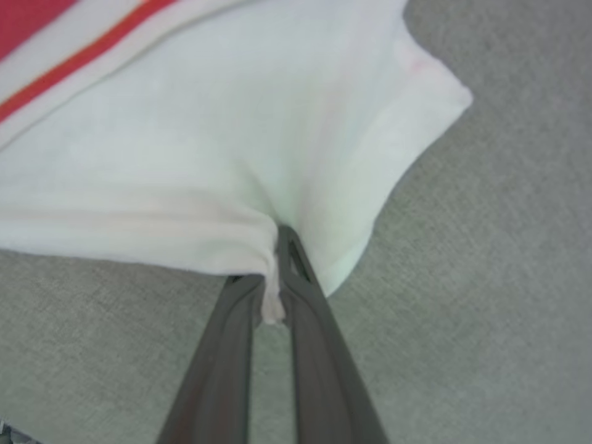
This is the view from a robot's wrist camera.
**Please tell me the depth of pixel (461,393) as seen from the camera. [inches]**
5.5in

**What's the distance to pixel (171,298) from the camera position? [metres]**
0.095m

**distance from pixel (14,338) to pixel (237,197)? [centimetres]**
8.5cm

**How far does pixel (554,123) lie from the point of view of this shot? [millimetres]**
118mm

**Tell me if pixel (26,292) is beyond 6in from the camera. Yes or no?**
No

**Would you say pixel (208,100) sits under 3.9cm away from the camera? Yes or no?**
No

